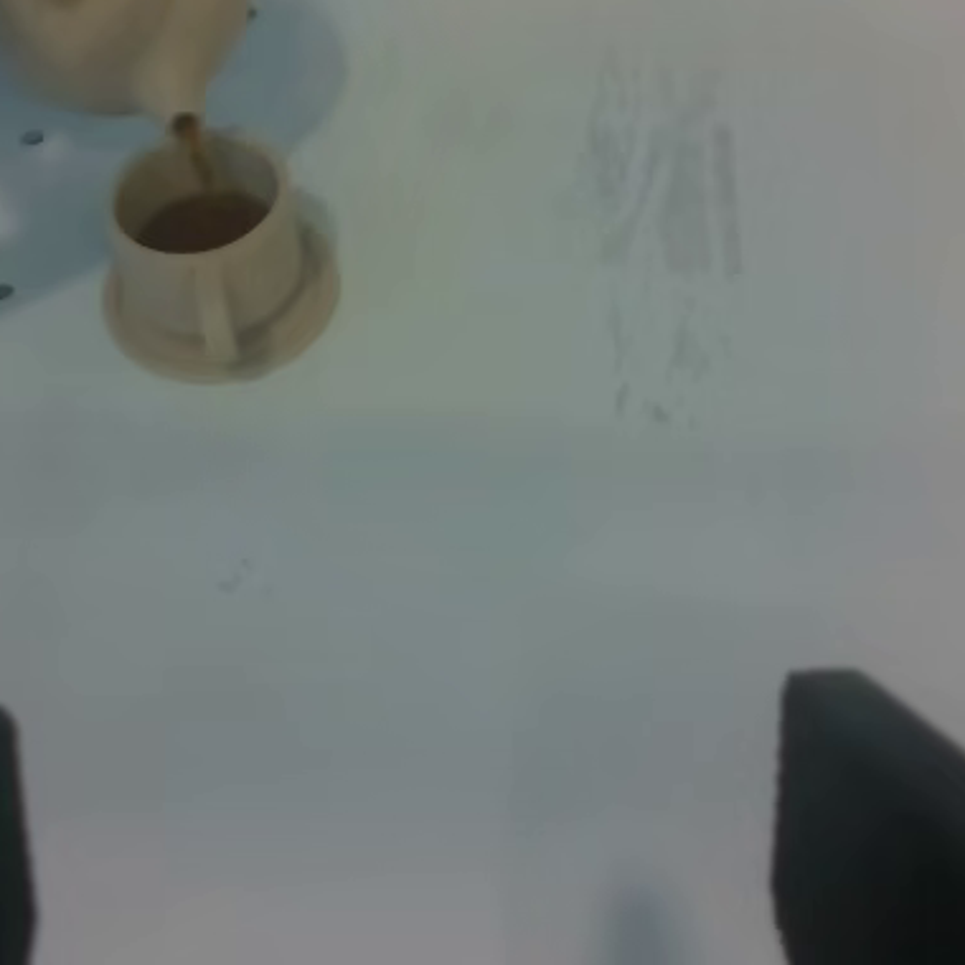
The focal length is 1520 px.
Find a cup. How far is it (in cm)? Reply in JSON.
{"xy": [229, 311], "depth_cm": 43.2}
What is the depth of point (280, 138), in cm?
50.6
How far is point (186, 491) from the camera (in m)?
0.42
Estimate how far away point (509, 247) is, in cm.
46.7
